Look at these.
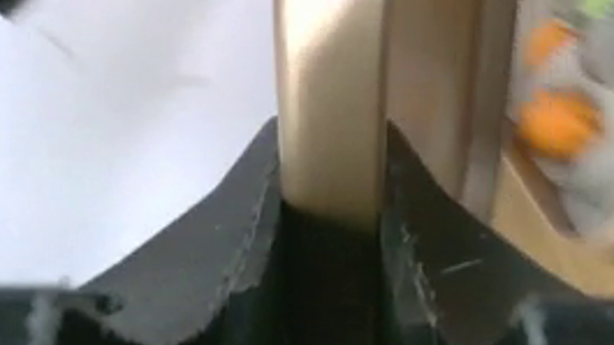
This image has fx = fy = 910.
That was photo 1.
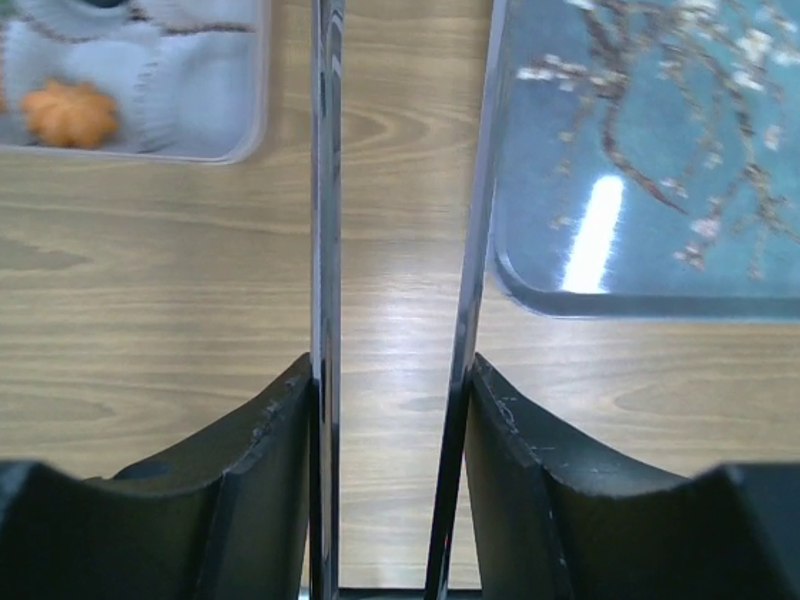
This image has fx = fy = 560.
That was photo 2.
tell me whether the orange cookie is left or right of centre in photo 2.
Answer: left
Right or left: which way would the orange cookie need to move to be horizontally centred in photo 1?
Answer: left
